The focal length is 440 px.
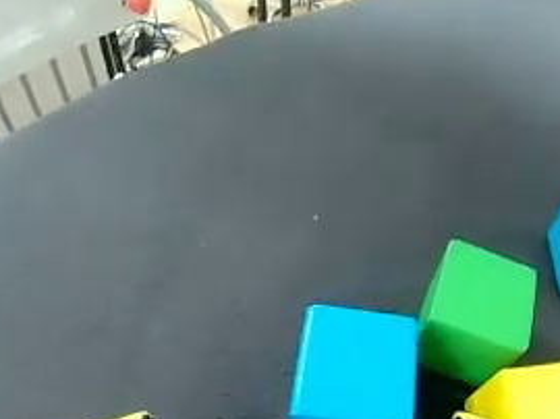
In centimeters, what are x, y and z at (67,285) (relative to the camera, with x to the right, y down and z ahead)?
(-8.2, 2.7, 15.4)

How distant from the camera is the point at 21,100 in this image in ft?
1.473

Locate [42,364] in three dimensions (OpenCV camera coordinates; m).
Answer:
(-0.086, 0.052, 0.132)

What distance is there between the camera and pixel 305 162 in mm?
190

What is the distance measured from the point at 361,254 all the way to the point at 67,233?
12.1cm

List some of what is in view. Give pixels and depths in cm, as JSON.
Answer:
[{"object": "green cube", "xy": [476, 312], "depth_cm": 10.8}, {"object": "yellow cube", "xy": [538, 401], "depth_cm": 8.9}, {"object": "blue cube", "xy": [351, 376], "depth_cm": 10.0}]

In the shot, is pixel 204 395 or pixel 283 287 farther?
pixel 283 287

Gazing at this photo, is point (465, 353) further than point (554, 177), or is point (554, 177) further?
point (554, 177)

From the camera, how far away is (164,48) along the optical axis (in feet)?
5.457

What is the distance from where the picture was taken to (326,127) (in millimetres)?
207

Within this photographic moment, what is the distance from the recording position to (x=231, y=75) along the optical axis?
0.242 metres

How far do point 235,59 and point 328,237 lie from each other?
0.144 meters

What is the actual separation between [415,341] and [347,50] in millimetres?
202

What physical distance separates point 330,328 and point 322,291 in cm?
4.0

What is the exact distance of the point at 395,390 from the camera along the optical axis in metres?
0.097

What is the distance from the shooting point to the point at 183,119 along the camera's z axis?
8.51 inches

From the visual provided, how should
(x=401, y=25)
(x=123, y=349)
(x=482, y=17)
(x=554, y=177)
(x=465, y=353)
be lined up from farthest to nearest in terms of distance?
(x=482, y=17) > (x=401, y=25) > (x=554, y=177) > (x=123, y=349) > (x=465, y=353)

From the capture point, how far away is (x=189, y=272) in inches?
6.11
